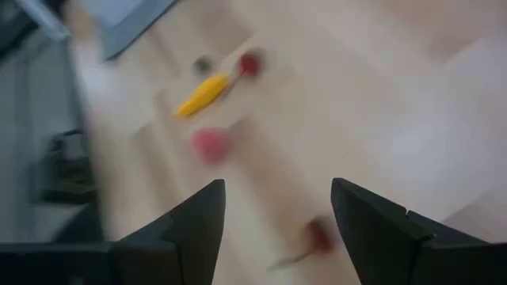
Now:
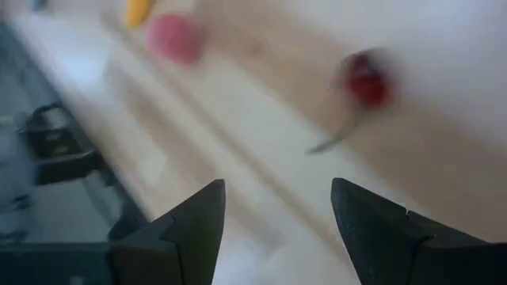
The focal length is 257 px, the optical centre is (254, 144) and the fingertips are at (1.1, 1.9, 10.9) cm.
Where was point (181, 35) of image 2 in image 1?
[214, 146]
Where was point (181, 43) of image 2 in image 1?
[213, 152]
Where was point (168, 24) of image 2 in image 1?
[207, 138]
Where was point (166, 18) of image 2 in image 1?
[209, 133]
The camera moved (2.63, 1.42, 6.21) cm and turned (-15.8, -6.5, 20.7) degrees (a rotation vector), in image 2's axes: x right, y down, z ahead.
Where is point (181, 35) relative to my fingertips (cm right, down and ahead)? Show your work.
Same point in image 1: (214, 146)
Lens distortion: small
Corrected for the turn = (214, 146) rotated by (15.8, 6.5, -20.7) degrees = (233, 85)
Shift in x = 233 − 181 = 52 px
Pixels from centre = 233 − 254 = -21 px
Depth = (focal length × move right − pixels from centre × move ahead) ÷ shift = (257 × 2.63 − (-21) × 6.21) ÷ 52 = (675.91 − (-130.41)) ÷ 52 = 806.32 ÷ 52 = 15.5 cm
Right of the camera = (x − centre x) × depth ÷ focal length = (181 − 254) × 15.5 ÷ 257 = -4.4 cm
Down from the camera = (y − centre y) × depth ÷ focal length = (35 − 144) × 15.5 ÷ 257 = -6.6 cm
From the fingertips = (right, down, depth) − fingertips = (-4.4, -6.6, 15.5) − (1.1, 1.9, 10.9) = (-5.5, -8.5, 4.6) cm
Between the fingers? no
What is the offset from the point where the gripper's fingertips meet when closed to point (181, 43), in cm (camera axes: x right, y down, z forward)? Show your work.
Same point in image 1: (213, 152)
Lens distortion: small
Corrected for the turn = (213, 152) rotated by (15.8, 6.5, -20.7) degrees = (234, 91)
Shift in x = 234 − 181 = 53 px
Pixels from centre = 234 − 254 = -20 px
Depth = (focal length × move right − pixels from centre × move ahead) ÷ shift = (257 × 2.63 − (-20) × 6.21) ÷ 53 = (675.91 − (-124.2)) ÷ 53 = 800.11 ÷ 53 = 15.1 cm
Right of the camera = (x − centre x) × depth ÷ focal length = (181 − 254) × 15.1 ÷ 257 = -4.3 cm
Down from the camera = (y − centre y) × depth ÷ focal length = (43 − 144) × 15.1 ÷ 257 = -5.9 cm
From the fingertips = (right, down, depth) − fingertips = (-4.3, -5.9, 15.1) − (1.1, 1.9, 10.9) = (-5.4, -7.8, 4.2) cm
Between the fingers? no
